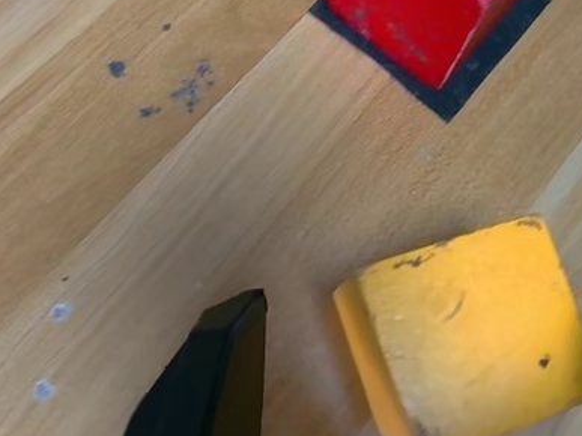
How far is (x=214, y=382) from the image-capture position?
86mm

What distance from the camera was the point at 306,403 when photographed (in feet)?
0.46

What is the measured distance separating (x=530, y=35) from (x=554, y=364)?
4.13 inches

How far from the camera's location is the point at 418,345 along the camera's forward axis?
10.6 cm

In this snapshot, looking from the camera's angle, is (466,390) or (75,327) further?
(75,327)

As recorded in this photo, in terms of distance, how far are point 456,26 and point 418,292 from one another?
0.07 m

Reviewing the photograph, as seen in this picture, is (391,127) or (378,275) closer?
(378,275)

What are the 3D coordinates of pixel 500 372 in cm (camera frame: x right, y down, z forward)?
(3.9, 2.9, 10.5)

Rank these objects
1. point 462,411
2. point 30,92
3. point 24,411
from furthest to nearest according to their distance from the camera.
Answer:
point 30,92 → point 24,411 → point 462,411

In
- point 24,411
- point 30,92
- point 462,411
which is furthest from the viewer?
point 30,92

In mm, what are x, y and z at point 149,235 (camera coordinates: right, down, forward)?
(-34, 4, 150)

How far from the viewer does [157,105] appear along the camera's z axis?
0.16 m

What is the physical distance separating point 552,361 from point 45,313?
11.4 centimetres

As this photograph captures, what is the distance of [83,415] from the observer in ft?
0.45

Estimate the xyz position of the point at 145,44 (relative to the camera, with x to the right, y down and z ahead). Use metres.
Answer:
(-0.037, -0.045, 0.164)

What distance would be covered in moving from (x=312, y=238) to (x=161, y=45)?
0.212 ft

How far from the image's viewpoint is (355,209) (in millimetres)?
154

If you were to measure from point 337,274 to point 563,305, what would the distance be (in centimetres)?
5.7

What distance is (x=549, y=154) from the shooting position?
0.525 feet

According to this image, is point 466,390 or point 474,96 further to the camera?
point 474,96

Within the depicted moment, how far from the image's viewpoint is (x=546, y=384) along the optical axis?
0.10 meters

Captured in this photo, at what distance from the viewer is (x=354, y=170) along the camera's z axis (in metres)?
0.16

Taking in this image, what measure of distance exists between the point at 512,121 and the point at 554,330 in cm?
7.4
